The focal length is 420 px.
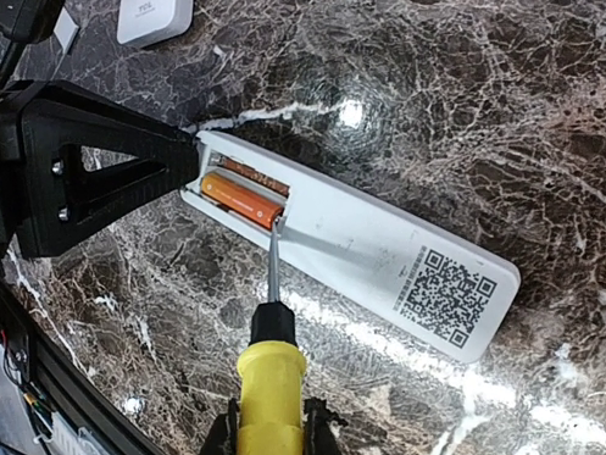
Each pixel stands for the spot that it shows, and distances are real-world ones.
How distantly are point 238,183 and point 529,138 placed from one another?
0.119m

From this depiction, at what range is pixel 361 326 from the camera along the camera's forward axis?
0.171m

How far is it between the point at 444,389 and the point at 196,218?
14.7 centimetres

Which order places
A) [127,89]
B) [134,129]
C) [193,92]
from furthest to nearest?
[127,89] > [193,92] > [134,129]

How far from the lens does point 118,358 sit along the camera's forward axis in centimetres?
26.6

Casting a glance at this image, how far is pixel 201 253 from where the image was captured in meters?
0.216

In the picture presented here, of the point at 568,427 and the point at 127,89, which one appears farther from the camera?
the point at 127,89

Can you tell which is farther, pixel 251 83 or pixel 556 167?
pixel 251 83

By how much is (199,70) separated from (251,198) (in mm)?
89

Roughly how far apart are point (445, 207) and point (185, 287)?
144mm

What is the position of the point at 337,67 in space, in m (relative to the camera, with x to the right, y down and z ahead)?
(0.015, -0.068, 0.169)

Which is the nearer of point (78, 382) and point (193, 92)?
point (193, 92)

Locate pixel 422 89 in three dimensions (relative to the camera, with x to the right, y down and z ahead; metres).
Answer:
(0.047, -0.053, 0.151)

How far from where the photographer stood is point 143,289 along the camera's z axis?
0.244 m

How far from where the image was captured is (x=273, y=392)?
95mm

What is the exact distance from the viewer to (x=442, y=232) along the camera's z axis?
13.6 centimetres

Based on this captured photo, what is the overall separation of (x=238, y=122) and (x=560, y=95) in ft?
0.471

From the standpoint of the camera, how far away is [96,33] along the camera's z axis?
263 mm

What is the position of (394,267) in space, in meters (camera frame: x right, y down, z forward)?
(0.031, 0.014, 0.140)

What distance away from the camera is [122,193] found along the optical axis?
0.558ft

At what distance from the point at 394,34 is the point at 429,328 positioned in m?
0.113

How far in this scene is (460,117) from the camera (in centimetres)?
14.5

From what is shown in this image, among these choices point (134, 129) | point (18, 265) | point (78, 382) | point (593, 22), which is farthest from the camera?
point (18, 265)
